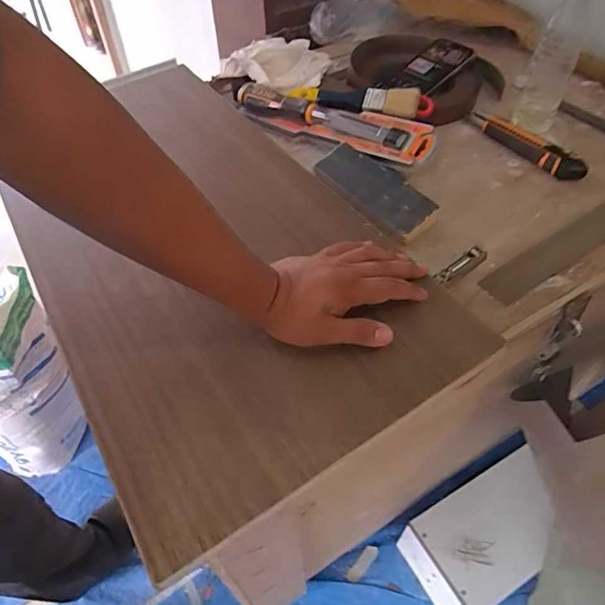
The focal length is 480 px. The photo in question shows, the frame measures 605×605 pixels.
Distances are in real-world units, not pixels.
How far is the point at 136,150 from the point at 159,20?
1.686 meters

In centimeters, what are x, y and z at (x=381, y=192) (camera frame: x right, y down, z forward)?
(9.6, -13.4, 57.9)

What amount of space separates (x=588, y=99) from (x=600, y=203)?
0.284m

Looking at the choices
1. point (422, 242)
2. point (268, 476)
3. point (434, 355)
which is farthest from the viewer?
point (422, 242)

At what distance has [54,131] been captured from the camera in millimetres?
277

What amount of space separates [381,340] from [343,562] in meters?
0.795

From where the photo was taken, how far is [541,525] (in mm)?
873

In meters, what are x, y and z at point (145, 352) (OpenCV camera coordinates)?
(-0.150, 0.047, 0.452)

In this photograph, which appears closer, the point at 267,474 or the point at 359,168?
the point at 267,474

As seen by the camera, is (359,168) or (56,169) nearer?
(56,169)

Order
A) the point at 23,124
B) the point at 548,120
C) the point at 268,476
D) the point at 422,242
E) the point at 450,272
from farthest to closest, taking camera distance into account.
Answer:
the point at 548,120
the point at 422,242
the point at 450,272
the point at 268,476
the point at 23,124

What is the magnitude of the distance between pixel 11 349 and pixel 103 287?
0.551m

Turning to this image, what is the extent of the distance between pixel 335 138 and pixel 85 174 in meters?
0.444

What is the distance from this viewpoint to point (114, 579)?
101.2 cm

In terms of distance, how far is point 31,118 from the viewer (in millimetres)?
268

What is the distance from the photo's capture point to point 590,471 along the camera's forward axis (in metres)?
0.594

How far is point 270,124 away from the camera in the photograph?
72.1 centimetres

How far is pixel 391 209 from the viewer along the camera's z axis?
1.855 ft

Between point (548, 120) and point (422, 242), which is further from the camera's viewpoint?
point (548, 120)

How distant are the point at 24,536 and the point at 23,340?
44.1 cm

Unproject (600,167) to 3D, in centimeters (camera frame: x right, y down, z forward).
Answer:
(40.7, -18.5, 65.9)

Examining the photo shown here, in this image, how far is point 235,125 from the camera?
68.1 centimetres

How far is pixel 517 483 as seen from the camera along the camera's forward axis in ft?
3.032
